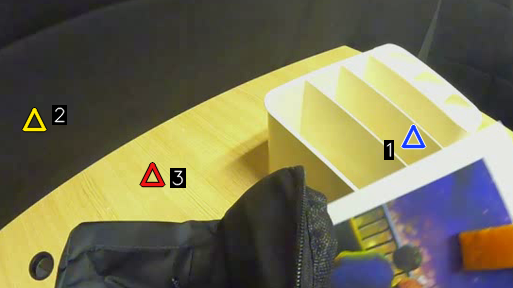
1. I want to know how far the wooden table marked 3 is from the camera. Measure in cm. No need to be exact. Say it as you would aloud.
fifty-two centimetres
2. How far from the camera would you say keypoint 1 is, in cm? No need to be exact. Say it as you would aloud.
forty centimetres
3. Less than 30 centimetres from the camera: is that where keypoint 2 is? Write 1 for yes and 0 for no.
0
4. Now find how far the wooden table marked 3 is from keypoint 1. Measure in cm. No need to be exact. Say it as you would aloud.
forty-four centimetres
